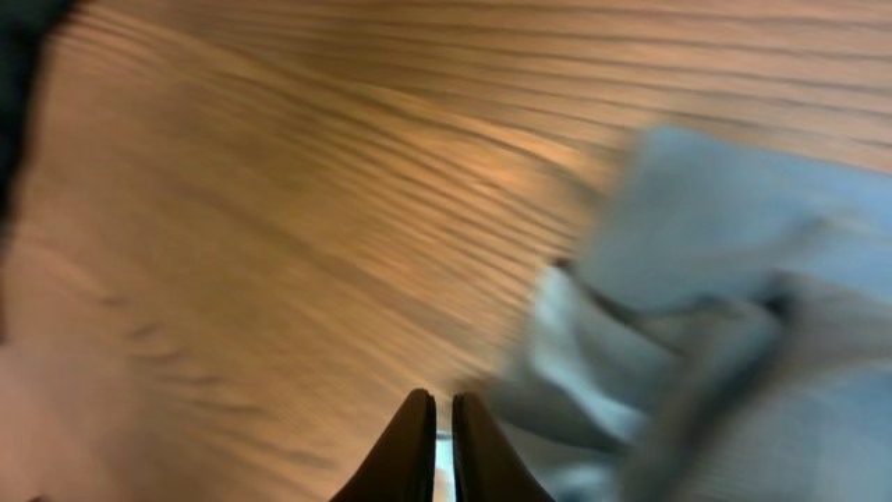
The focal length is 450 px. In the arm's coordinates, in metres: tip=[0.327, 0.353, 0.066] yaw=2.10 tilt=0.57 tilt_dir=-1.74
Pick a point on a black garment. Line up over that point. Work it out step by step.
Black garment: at (25, 35)
Spot straight below the gripper: (534, 333)
Offset right in the image: about -0.318 m
Offset up in the image: about 0.151 m
Image right, in the arm's axes = (cos(yaw), sin(yaw)) = (cos(2.10), sin(2.10)) = (-0.505, 0.863)
Image up, in the arm's axes = (-sin(yaw), cos(yaw)) = (-0.863, -0.505)
Move = offset right * image right + offset up * image up = -0.318 * (-0.505, 0.863) + 0.151 * (-0.863, -0.505) = (0.030, -0.351) m
New position = tip + move = (0.327, 0.353) + (0.030, -0.351) = (0.357, 0.002) m
Distance to move = sqrt(0.030^2 + (-0.351)^2) = 0.352 m
Lined up before the move (within 0.02 m)? 0.352 >= 0.02, so no
